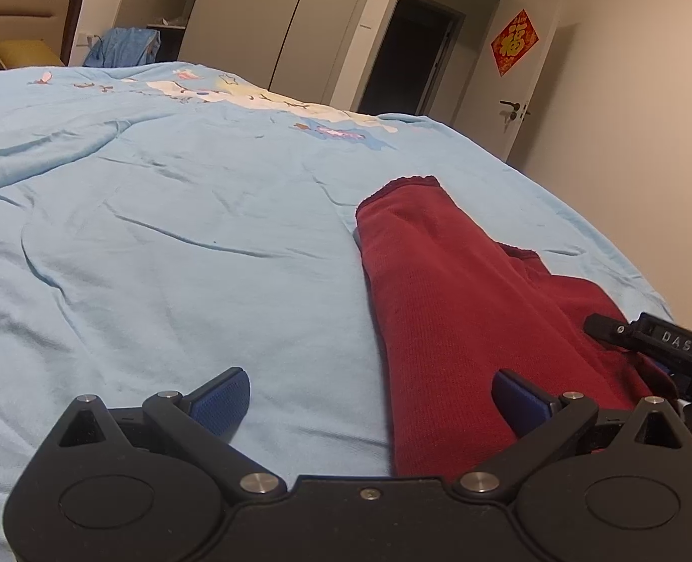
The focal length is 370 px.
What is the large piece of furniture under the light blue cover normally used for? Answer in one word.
Sleeping
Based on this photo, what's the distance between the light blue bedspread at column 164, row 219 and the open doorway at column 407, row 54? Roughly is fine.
4296 millimetres
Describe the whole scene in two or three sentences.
A gripper is positioned over a bed with a wrinkled light blue cover that has a colourful pattern toward the far end. A dark red garment lies on the right side of the bed, and part of another black device shows at the right edge. In the background are pale cabinets, a dark doorway and a white door with a red diamond-shaped decoration.
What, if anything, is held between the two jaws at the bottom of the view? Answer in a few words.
Nothing is clearly gripped
